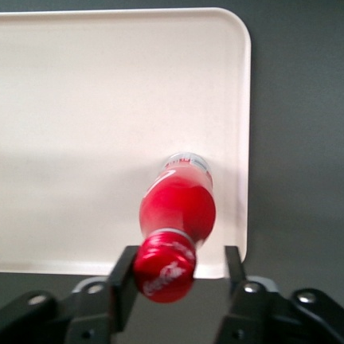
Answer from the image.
How far above or below the gripper's pointing line does the tray at (58,108) sit in the in-hand camera?
[A] down by 8 centimeters
[B] up by 8 centimeters
[B]
Is the coke bottle at (177,208) still farther away than 3.3 centimeters along the line the tool tip is pointing?
[A] Yes
[B] No
[B]
Tool tip moves 30 centimeters along its heading. Still short of the tray at (58,108) afterwards?
[A] No
[B] Yes
[A]
Which side of the fingers is the tray at (58,108) on, and how far over?
[A] left by 13 centimeters
[B] right by 13 centimeters
[A]
Which way should you move, and how far in each direction, so you point directly at the coke bottle at (177,208)?
[A] left by 0 centimeters; up by 2 centimeters
[B] left by 0 centimeters; down by 2 centimeters
[A]
